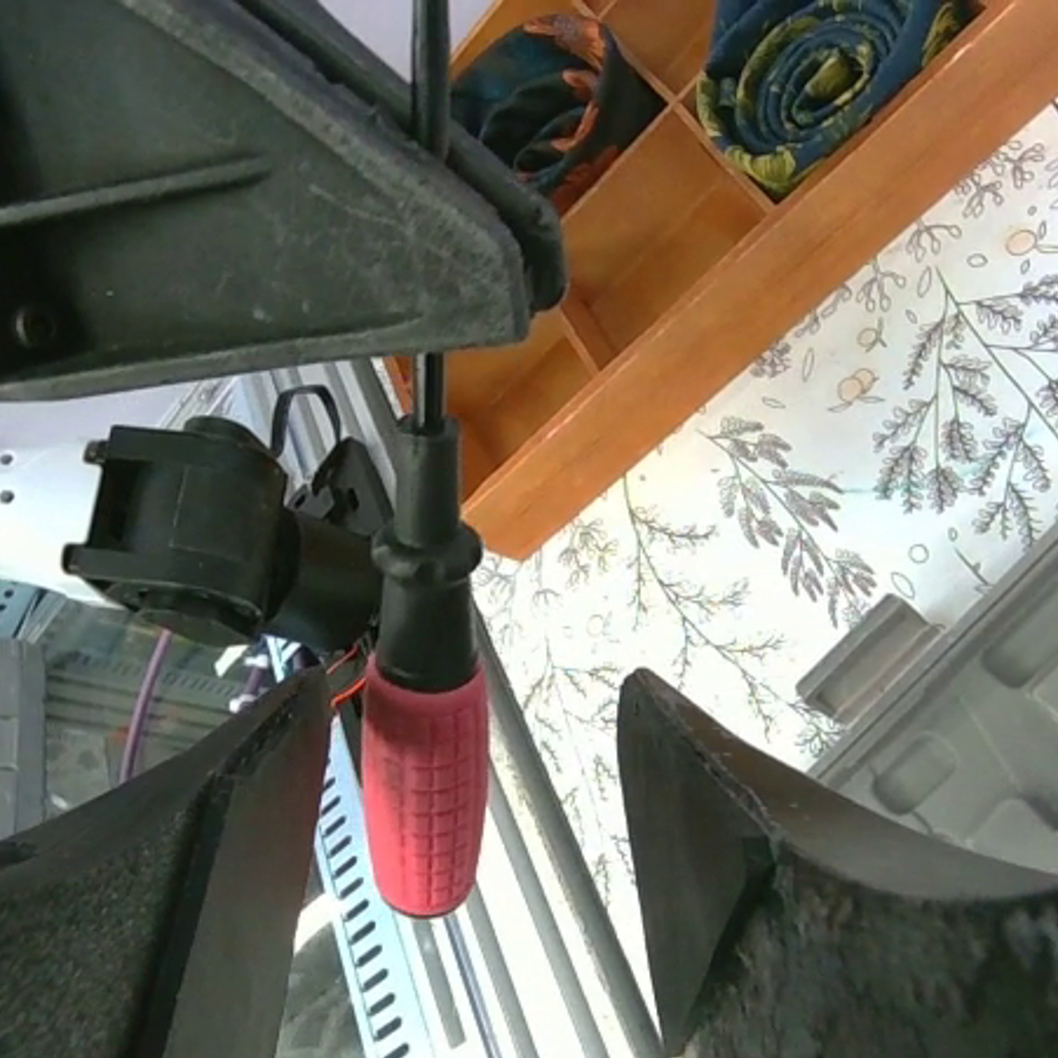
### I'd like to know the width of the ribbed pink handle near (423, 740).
1.8cm

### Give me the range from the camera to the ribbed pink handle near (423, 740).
13.0cm

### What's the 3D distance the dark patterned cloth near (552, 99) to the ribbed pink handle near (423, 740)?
36.5cm

